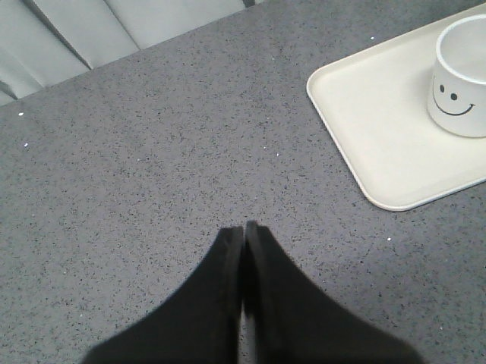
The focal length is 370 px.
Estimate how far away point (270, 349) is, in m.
0.062
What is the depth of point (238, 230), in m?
0.118
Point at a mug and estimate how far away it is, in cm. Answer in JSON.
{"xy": [456, 102], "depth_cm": 35.9}
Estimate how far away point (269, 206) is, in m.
0.415
